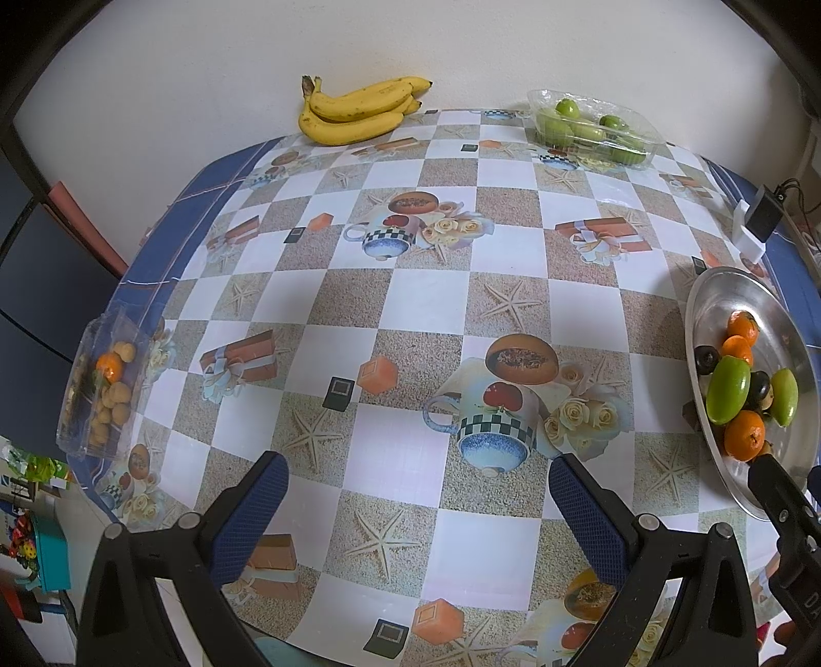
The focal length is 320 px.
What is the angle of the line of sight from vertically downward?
31°
